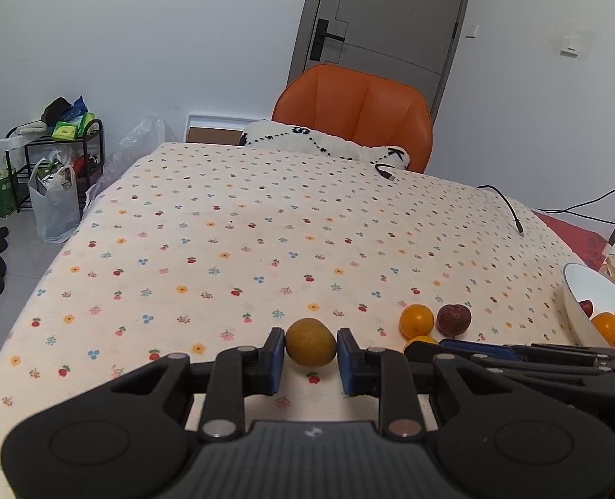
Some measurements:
How far from the camera would you say the surface at (176, 254) is (cm)? No need to be exact.
23 centimetres
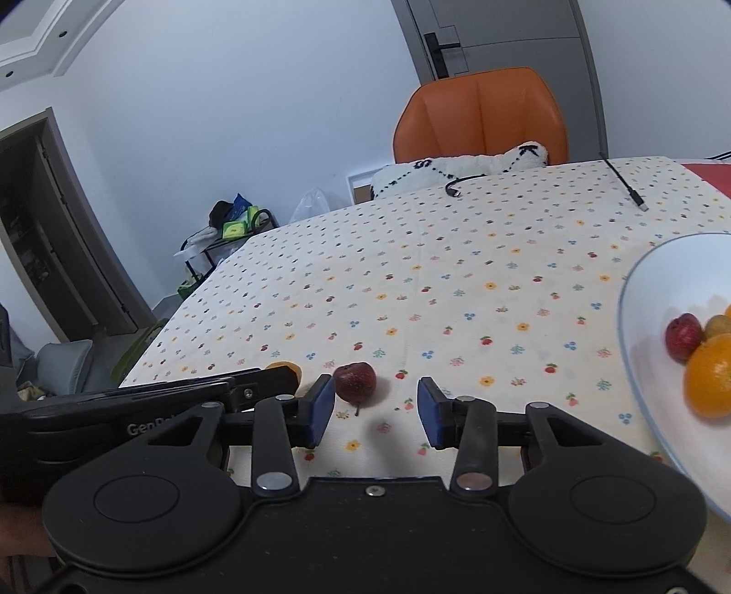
How far from the camera would you say the surface at (264, 256) is (cm)? No need to be exact.
46 centimetres
